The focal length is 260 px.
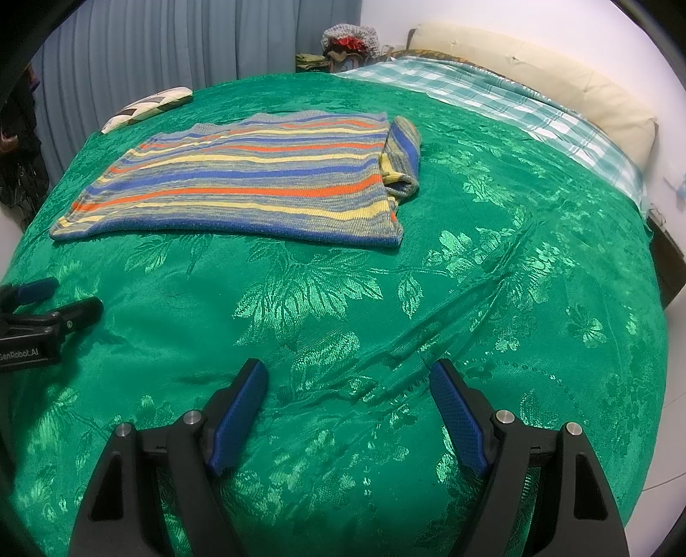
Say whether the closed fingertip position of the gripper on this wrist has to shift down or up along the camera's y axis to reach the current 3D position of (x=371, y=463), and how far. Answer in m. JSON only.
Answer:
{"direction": "down", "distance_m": 0.026}

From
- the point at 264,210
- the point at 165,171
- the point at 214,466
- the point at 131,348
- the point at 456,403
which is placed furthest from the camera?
the point at 165,171

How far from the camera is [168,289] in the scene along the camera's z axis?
126 mm

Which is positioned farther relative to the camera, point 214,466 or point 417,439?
point 417,439

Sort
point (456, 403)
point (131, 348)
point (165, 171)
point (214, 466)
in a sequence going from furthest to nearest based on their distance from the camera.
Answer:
point (165, 171)
point (131, 348)
point (456, 403)
point (214, 466)

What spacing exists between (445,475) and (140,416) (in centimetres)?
13.1

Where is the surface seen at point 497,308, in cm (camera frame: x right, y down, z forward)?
(8.1, 0.8, 12.5)

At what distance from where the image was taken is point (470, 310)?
0.405 ft

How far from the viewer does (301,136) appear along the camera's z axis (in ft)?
0.834

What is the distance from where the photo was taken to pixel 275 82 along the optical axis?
796 millimetres

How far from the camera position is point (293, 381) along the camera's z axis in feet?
0.336

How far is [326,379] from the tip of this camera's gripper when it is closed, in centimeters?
2.8

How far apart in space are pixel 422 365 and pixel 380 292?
0.137 feet

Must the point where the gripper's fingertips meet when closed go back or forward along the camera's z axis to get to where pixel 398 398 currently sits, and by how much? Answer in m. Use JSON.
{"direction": "back", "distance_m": 0.029}

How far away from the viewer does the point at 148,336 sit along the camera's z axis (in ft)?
0.352

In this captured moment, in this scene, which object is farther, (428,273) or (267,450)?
(428,273)

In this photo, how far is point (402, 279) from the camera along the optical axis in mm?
136

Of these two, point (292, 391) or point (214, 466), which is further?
point (292, 391)

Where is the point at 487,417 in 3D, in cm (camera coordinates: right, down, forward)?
(4.7, 4.1, 7.0)

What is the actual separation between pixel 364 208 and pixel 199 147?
25.3cm

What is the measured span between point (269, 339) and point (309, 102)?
0.526 meters

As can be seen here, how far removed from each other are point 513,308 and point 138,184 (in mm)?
347

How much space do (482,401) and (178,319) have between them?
0.141 meters

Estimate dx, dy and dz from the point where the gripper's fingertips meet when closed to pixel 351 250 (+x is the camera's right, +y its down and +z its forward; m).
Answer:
(0.002, -0.061, 0.020)

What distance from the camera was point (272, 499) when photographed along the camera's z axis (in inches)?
2.77

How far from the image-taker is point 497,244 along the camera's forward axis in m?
0.155

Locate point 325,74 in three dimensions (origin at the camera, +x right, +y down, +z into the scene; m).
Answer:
(-0.107, -1.139, 1.021)
